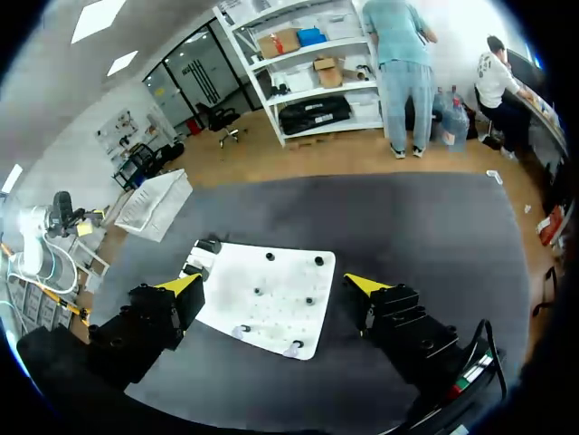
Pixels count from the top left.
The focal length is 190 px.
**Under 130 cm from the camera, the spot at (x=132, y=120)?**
no

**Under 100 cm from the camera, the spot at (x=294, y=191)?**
yes

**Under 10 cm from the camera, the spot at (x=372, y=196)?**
no

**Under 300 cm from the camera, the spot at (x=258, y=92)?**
yes

